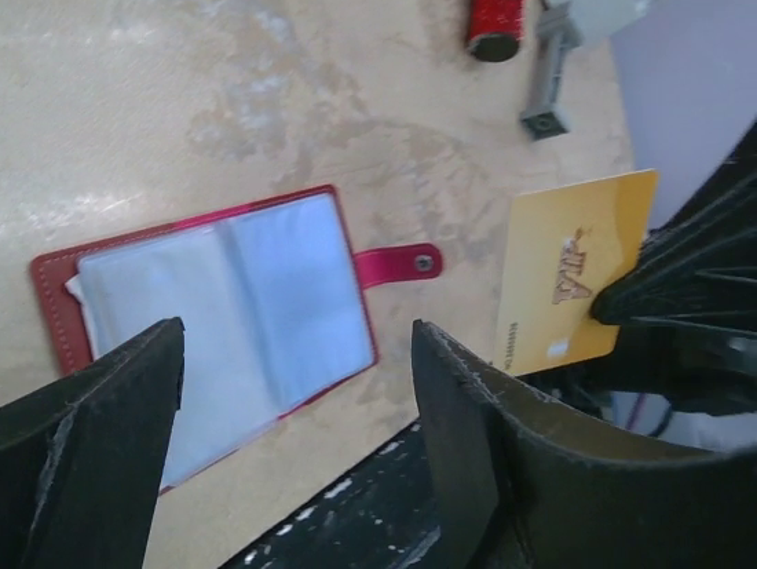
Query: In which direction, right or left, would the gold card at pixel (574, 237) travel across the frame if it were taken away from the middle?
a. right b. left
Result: a
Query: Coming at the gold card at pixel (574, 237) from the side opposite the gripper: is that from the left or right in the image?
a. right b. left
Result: a
